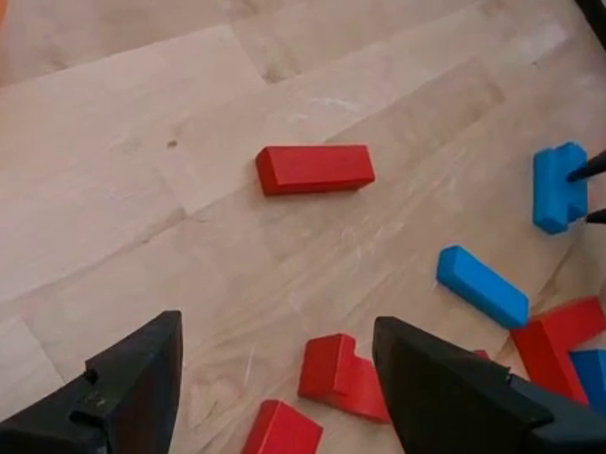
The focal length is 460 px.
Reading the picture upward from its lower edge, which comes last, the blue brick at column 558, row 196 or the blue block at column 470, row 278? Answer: the blue brick
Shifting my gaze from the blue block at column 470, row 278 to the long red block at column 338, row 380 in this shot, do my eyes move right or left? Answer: left
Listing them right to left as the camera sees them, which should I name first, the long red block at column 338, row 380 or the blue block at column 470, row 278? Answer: the blue block
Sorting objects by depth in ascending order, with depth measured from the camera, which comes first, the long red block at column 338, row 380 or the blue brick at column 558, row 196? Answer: the long red block
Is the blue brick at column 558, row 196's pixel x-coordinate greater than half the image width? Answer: yes
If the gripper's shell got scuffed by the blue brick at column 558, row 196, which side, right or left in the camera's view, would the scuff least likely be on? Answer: left
